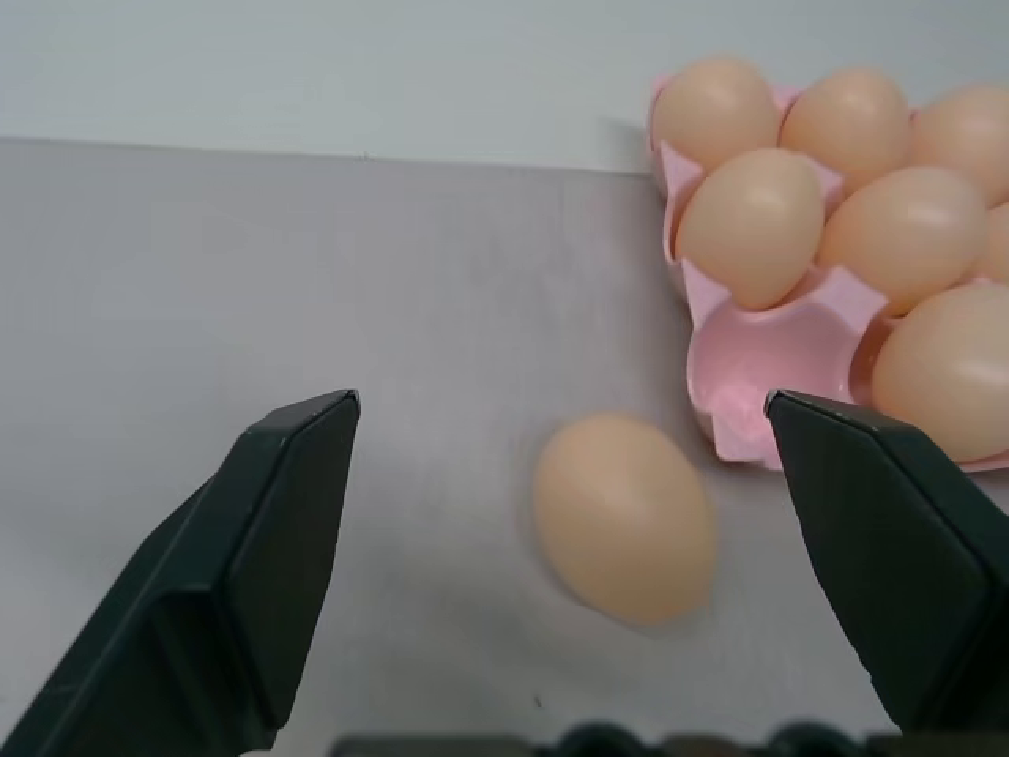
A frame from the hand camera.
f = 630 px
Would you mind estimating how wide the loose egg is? 4.4 centimeters.
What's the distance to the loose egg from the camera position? 13.8 centimeters.
